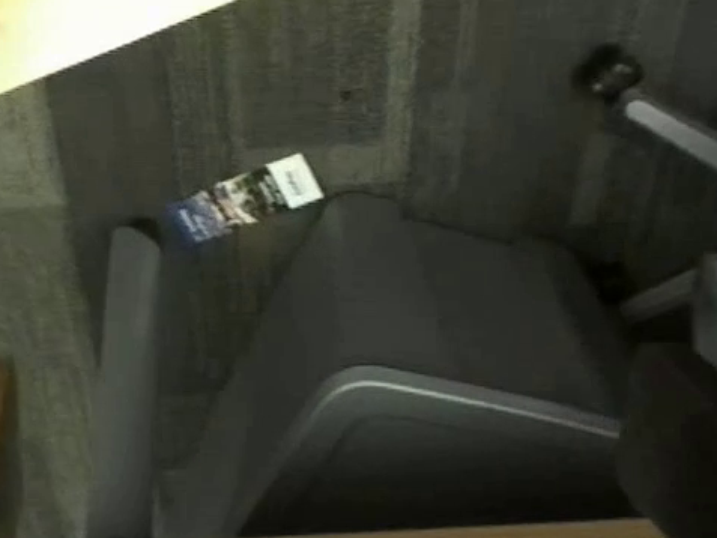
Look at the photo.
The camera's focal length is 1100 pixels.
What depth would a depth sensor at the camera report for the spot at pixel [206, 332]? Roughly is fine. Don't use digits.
one hundred fifty-eight centimetres
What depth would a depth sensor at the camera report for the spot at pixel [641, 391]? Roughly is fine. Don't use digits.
seventeen centimetres
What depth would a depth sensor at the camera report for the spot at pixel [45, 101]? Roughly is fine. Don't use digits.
one hundred thirty-four centimetres
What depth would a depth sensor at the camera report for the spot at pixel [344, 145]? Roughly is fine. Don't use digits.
one hundred forty-one centimetres
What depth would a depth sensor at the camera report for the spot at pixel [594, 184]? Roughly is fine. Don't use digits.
one hundred forty-eight centimetres
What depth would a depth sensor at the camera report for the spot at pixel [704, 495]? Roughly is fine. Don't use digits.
fifteen centimetres
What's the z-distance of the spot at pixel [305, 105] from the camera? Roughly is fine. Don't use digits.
one hundred thirty-seven centimetres
